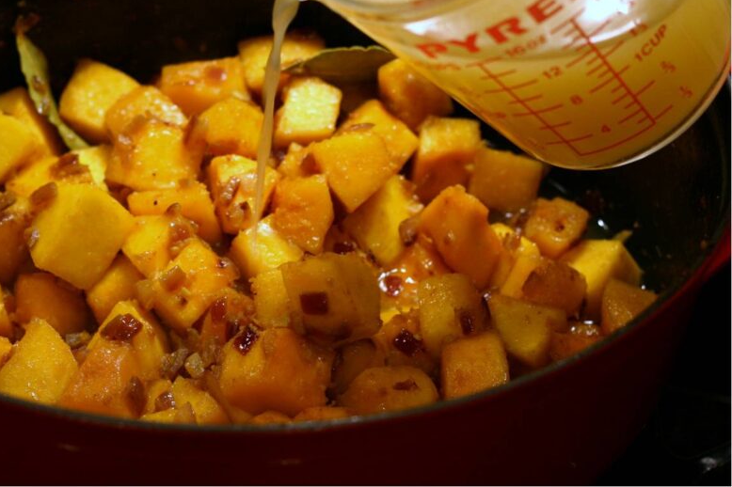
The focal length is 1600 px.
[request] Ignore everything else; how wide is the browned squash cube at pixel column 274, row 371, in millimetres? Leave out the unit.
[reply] 28
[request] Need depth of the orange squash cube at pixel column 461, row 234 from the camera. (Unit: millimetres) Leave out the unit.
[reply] 465
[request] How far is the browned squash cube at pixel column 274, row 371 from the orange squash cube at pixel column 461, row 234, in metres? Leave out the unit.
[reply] 0.089
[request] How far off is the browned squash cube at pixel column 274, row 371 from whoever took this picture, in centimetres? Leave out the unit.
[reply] 40.3
